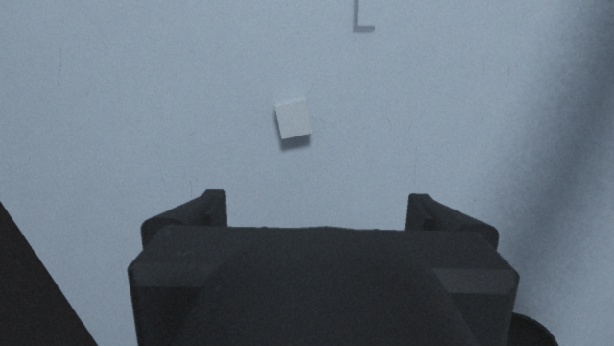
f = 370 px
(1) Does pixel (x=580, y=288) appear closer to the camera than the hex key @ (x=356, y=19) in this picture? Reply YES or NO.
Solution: NO
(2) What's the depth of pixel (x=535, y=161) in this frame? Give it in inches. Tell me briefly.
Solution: The camera is 12.6 inches from pixel (x=535, y=161).
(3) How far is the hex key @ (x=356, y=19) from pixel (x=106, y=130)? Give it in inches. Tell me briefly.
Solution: Approximately 8.3 inches.
